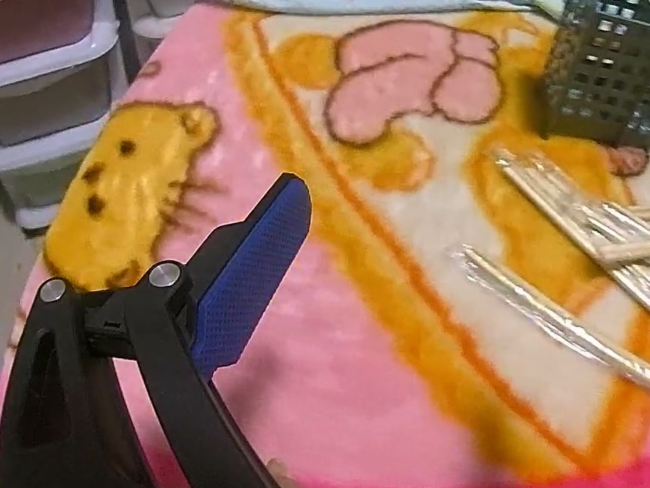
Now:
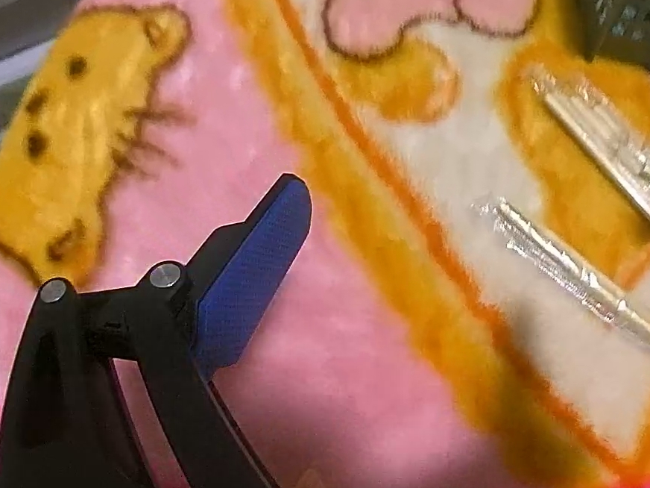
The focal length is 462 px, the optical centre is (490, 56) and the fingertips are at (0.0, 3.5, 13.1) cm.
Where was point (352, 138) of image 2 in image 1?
[350, 203]
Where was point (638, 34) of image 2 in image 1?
[586, 112]
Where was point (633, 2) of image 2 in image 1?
[576, 86]
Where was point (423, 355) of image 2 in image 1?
[405, 359]
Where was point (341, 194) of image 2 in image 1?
[342, 243]
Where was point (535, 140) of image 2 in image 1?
[496, 202]
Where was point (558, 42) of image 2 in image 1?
[518, 125]
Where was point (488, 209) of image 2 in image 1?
[457, 253]
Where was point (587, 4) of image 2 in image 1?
[544, 90]
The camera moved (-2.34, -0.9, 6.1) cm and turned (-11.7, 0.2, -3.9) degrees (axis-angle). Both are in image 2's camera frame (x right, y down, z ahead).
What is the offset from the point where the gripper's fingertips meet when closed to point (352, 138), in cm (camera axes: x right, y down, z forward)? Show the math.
In image 1: (350, 203)
Lens distortion: too large to triangulate
Estimated depth ≈ 19.3 cm
Right of the camera ≈ -6.0 cm
Down from the camera ≈ 3.6 cm
Offset = (right, down, depth) - fingertips = (-6.0, 3.6, 19.3) - (0.0, 3.5, 13.1) = (-6.0, 0.1, 6.2) cm
Between the fingers? no
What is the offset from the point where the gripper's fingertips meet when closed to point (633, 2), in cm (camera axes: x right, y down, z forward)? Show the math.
In image 1: (576, 86)
Lens distortion: too large to triangulate
Estimated depth ≈ 25.5 cm
Right of the camera ≈ 8.2 cm
Down from the camera ≈ -3.1 cm
Offset = (right, down, depth) - fingertips = (8.2, -3.1, 25.5) - (0.0, 3.5, 13.1) = (8.2, -6.6, 12.4) cm
Between the fingers? no
